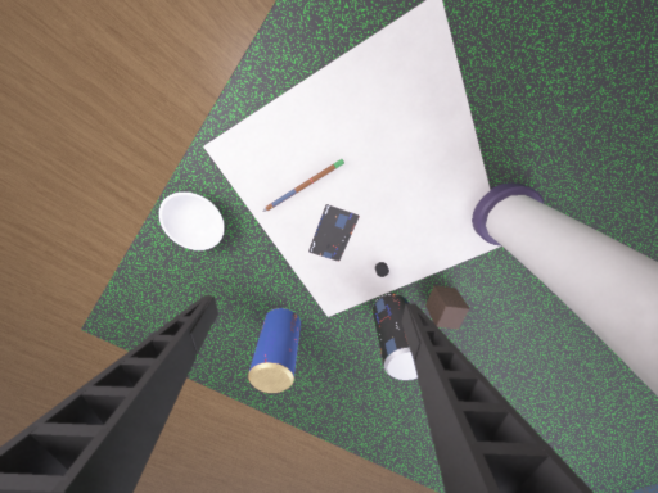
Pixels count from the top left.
> For the log: distance between the bowl @ <192, 221> and pixel <175, 417> (m)? Digits only.
2.094
> Range to the card @ <333, 233> (m)? Digits only.
0.400
> depth of the pen @ <303, 185>
In m, please. Digits only.
0.358
> Work out how far the card @ <333, 233> is from the block @ <446, 307>. In m, please. Digits only.
0.209
> The can @ <393, 337> is how far from the camera (m)? Digits only.
0.376
> How far apart are the cap @ <382, 268> and the can @ <393, 337> in real space, point to point (m)? Digits only.
0.103
> I'd like the distance from the camera to pixel <454, 64>. In m, please. Digits only.
0.299
